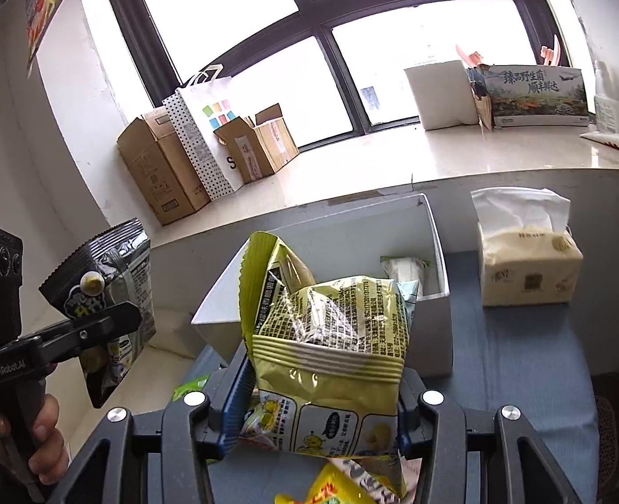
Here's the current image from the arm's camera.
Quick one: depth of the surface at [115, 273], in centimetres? Approximately 13.9 cm.
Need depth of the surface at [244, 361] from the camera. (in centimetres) About 9.3 cm from the camera.
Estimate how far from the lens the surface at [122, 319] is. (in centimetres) Close to 13.0 cm.
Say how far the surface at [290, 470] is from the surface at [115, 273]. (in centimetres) Roughly 25.0 cm in a straight line.
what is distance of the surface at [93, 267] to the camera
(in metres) The surface at [93, 267] sits about 0.124 m away.
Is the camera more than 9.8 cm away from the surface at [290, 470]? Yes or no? Yes
